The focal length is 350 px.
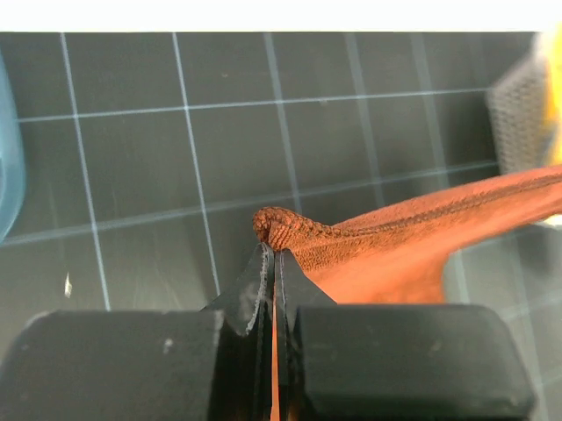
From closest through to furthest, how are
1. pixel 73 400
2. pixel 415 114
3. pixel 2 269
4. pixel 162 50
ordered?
pixel 73 400 → pixel 2 269 → pixel 162 50 → pixel 415 114

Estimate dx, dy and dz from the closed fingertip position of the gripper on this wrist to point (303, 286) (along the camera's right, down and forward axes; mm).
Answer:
(9, 3, -52)

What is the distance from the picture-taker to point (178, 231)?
1.145ft

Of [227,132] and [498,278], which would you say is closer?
[227,132]

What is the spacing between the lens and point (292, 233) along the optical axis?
0.149 meters

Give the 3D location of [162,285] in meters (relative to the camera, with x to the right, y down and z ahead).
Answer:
(-0.118, 0.072, 0.340)

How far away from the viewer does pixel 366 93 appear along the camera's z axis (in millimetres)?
432

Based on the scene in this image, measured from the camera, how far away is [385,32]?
17.63 inches

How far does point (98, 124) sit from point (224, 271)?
0.626ft

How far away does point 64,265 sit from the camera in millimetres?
315

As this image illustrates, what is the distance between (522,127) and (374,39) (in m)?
0.223

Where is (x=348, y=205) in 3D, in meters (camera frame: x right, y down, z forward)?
(0.079, -0.008, 0.412)

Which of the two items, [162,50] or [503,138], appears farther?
[503,138]

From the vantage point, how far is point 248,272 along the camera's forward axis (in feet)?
0.364

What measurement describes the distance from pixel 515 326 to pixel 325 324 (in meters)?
0.579

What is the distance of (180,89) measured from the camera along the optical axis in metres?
0.359

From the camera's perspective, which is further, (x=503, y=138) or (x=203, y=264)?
(x=503, y=138)

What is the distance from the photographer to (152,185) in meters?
0.344

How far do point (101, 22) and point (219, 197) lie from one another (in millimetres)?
208

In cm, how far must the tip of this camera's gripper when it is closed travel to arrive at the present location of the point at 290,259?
2.5

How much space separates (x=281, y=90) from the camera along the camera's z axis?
0.395m

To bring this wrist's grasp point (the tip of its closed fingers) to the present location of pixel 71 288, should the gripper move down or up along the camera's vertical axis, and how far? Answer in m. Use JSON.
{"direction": "down", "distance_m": 0.052}

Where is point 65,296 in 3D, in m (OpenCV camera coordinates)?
(-0.198, 0.077, 0.313)

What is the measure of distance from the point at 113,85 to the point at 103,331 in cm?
36.7

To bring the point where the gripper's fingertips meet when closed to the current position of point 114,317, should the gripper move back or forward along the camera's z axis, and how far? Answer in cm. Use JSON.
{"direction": "back", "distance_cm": 11.6}

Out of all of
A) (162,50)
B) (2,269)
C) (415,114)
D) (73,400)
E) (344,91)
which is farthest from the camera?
(415,114)

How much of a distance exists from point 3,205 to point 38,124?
8.2cm
